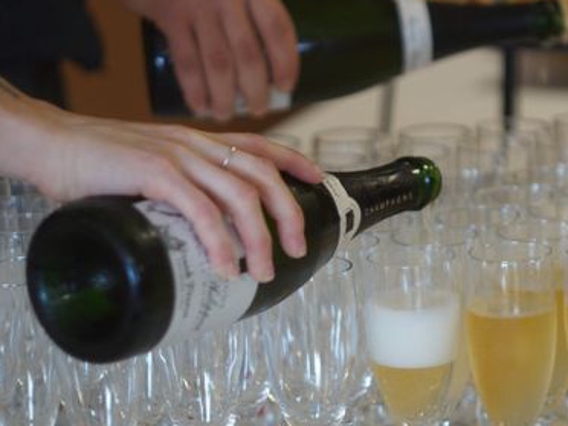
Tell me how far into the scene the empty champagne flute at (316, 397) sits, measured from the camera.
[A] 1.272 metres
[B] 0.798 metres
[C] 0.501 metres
A
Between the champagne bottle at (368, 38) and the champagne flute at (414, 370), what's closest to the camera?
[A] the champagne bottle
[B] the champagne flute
B
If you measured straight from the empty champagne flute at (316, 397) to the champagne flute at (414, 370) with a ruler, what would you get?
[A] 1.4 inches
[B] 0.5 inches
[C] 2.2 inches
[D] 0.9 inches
C
